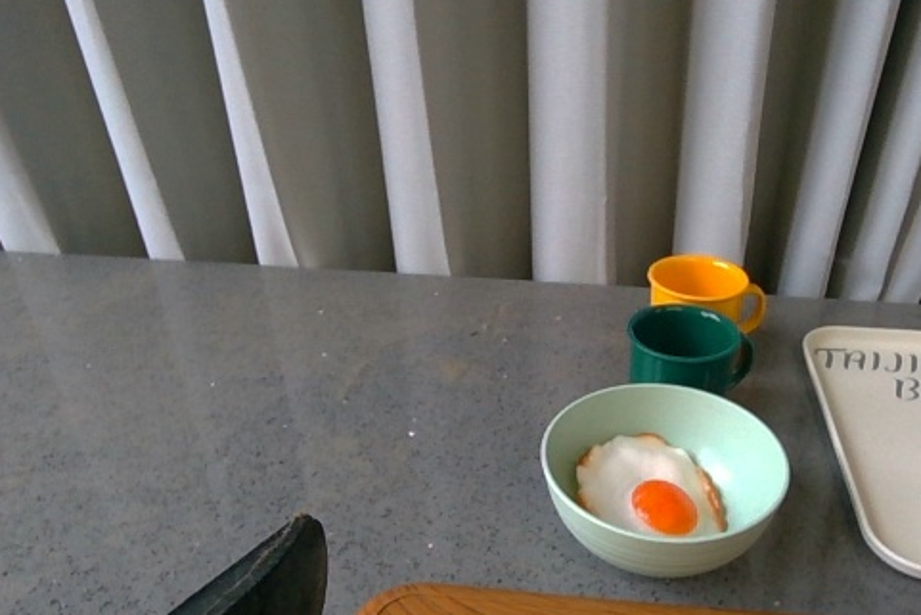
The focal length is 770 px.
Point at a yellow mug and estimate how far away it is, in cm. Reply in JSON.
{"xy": [701, 280], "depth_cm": 61.4}
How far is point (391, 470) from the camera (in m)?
0.479
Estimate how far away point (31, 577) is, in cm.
40.2
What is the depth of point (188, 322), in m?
0.643
